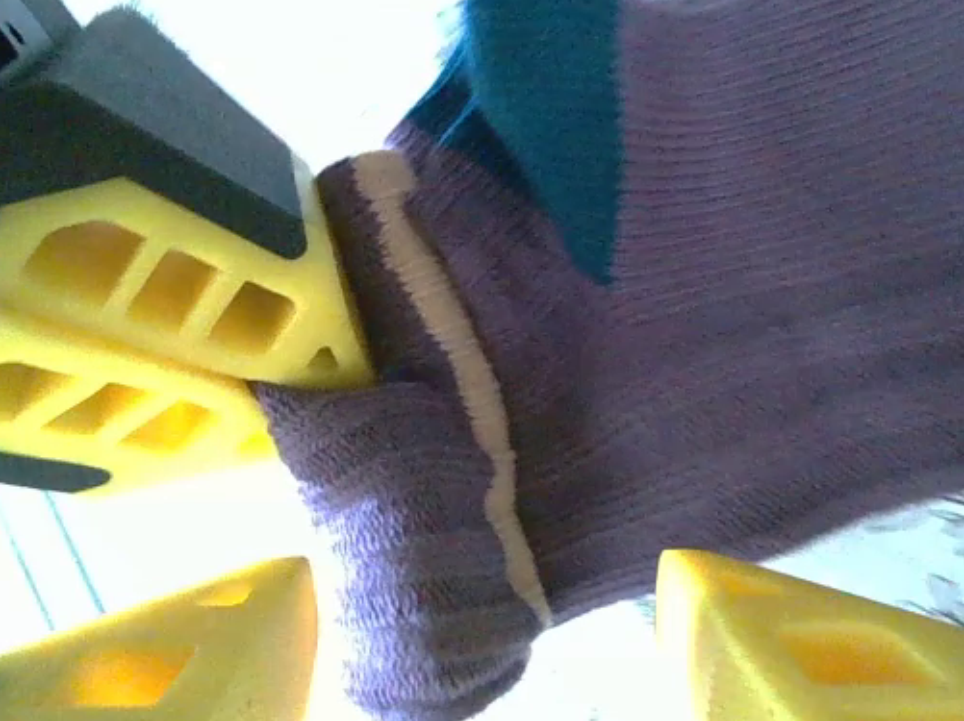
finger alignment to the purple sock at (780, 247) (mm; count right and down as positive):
[43, -33]
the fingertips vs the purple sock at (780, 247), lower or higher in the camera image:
lower
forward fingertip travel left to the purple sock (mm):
32
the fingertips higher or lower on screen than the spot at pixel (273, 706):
higher
